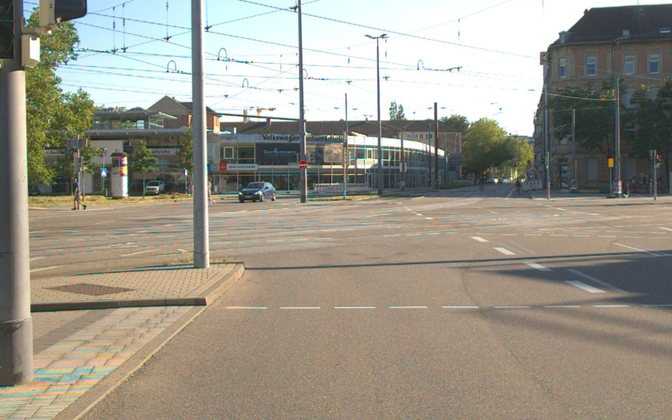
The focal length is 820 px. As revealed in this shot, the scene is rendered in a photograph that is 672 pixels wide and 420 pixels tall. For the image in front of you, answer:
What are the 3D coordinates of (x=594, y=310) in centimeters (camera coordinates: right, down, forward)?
(331, 122, 1043)

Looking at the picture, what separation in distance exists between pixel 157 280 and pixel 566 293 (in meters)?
5.99

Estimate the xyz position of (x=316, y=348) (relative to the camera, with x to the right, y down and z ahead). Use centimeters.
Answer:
(-18, 126, 786)

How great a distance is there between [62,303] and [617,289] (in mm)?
8031

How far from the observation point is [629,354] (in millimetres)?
7645

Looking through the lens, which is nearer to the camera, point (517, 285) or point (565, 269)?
point (517, 285)

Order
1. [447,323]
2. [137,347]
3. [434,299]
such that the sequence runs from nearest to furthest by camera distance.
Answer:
[137,347] < [447,323] < [434,299]

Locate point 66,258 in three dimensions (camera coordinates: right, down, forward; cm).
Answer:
(-556, 94, 1698)

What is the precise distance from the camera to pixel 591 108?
77696 mm

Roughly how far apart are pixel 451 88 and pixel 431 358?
35931 mm

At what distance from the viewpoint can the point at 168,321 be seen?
29.5ft

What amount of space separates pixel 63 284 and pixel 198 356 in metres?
5.04

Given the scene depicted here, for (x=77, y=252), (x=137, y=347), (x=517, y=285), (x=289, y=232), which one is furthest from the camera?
(x=289, y=232)

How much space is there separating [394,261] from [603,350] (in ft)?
28.0

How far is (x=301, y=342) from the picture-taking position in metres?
8.06

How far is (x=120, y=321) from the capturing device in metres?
9.10

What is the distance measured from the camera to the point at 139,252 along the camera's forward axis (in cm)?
1822

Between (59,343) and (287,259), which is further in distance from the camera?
(287,259)

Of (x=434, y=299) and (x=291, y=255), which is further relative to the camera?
(x=291, y=255)

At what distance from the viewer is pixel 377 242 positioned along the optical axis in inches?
788

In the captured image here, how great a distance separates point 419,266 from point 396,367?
333 inches

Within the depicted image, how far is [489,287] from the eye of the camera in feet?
41.9

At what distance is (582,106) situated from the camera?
78.9 metres
